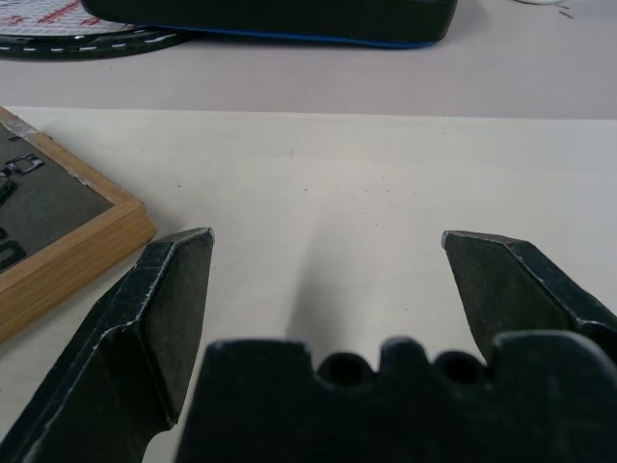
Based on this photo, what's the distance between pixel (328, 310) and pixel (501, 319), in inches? 2.7 inches
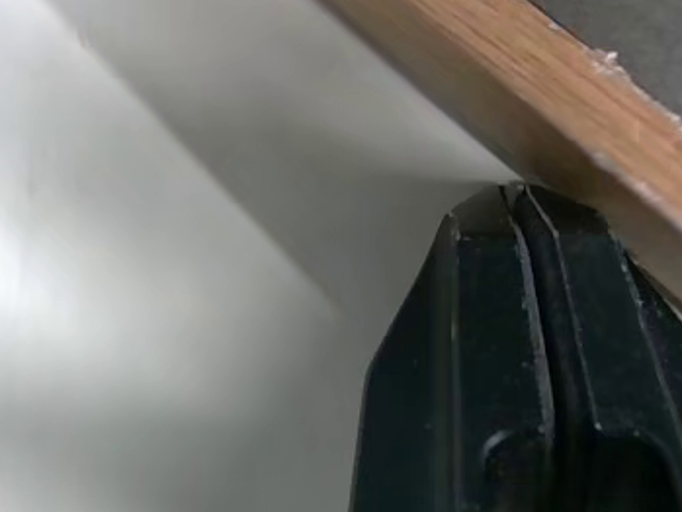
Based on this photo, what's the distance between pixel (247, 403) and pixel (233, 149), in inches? 1.3 inches
